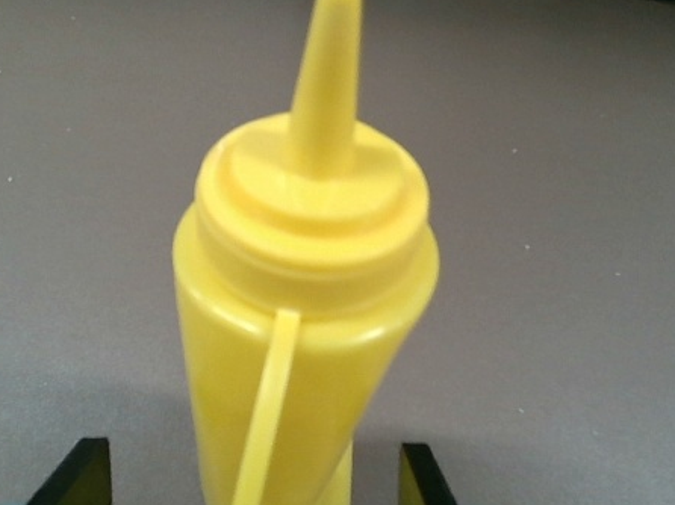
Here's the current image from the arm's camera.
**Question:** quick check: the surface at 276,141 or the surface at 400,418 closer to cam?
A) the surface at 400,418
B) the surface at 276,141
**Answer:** B

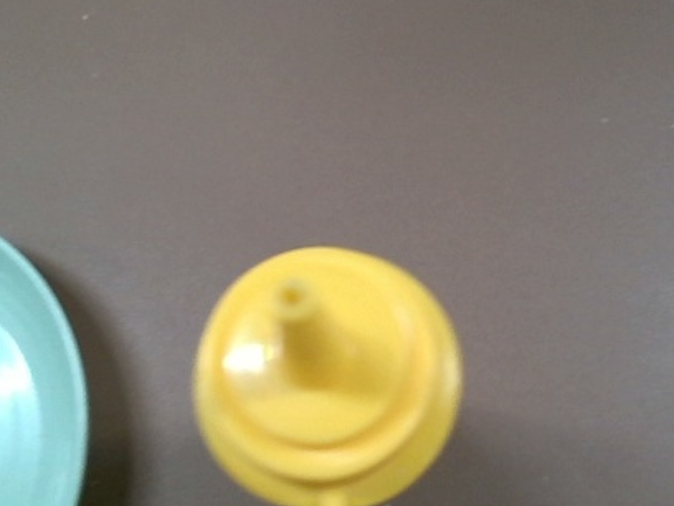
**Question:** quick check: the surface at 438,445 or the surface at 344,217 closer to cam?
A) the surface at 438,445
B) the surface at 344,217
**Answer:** A

